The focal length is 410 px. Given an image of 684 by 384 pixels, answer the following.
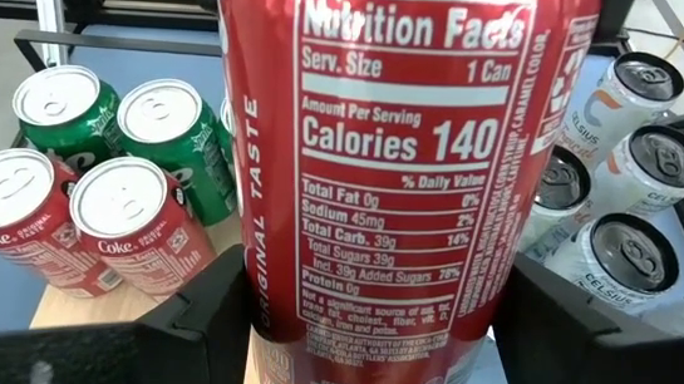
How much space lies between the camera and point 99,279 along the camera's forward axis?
0.294 m

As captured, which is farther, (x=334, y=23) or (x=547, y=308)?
(x=547, y=308)

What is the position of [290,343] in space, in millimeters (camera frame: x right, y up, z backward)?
(-11, -32, -86)

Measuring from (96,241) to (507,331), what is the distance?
0.218 m

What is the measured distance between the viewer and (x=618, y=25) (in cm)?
6.8

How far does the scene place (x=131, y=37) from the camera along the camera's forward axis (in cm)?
55.0

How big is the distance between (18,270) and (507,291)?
43.9cm

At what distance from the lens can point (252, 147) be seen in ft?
0.225

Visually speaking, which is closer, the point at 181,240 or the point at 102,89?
the point at 181,240

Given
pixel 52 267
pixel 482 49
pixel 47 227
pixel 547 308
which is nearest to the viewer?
pixel 482 49

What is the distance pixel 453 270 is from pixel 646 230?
0.257 metres

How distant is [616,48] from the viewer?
1.855ft

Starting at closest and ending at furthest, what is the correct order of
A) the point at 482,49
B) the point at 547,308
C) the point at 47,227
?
the point at 482,49 → the point at 547,308 → the point at 47,227

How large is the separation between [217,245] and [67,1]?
0.405 m

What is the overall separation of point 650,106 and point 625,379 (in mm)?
347

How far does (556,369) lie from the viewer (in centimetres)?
7.2

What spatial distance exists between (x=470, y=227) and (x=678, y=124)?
1.856 ft

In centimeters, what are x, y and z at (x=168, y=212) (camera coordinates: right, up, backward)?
(-10.1, -1.2, -23.5)

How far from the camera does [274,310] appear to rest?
0.084 meters

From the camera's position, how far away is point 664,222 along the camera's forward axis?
17.45 inches

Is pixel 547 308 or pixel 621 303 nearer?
pixel 547 308

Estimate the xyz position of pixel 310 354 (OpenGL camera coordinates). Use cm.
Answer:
(-0.7, -3.4, -8.4)

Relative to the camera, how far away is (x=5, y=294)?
1.162ft
